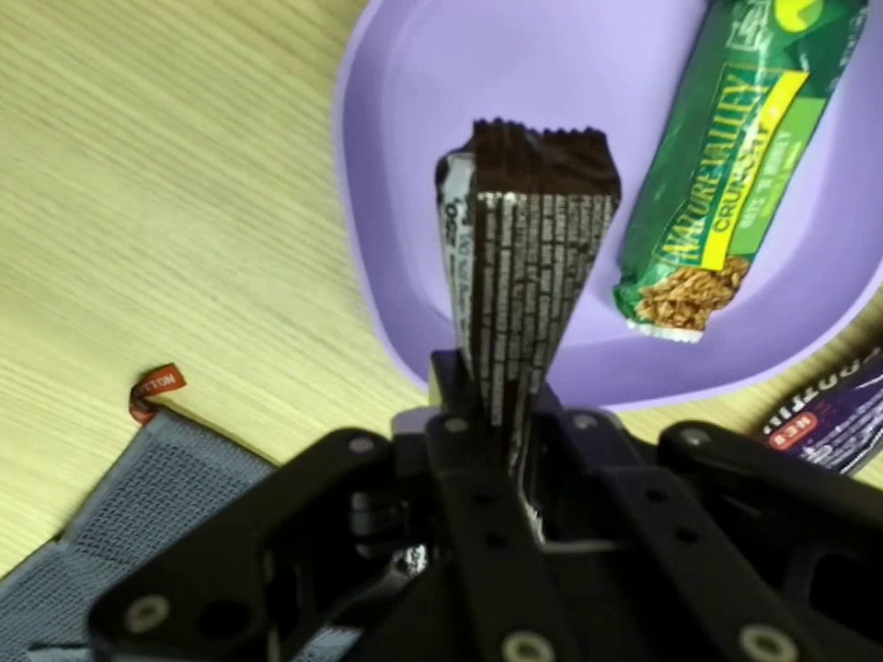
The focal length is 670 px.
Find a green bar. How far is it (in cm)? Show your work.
Pixel: (739, 176)
Opposite edges: (666, 124), (789, 182)
Apparent size = √((789 − 666)² + (182 − 124)²) = 136 px
Physical size ≈ 4.3 cm
Depth = focal length × physical size / apparent size = 670 × 4.3 / 136 = 21.2 cm
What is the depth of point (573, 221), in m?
0.121
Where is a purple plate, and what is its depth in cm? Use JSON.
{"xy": [464, 74], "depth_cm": 23.2}
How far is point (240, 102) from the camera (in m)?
0.239
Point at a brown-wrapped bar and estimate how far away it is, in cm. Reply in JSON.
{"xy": [533, 266], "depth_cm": 12.5}
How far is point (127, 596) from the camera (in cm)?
8.6
